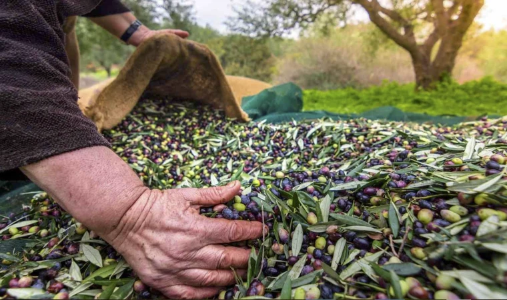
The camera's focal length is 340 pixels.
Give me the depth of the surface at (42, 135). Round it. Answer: 46 centimeters
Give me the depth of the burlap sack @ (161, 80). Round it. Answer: 111 centimeters
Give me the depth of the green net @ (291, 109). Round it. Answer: 144 centimeters
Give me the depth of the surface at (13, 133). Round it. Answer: 46 centimeters
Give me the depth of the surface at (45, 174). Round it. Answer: 46 centimeters
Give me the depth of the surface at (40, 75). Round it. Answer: 49 centimeters
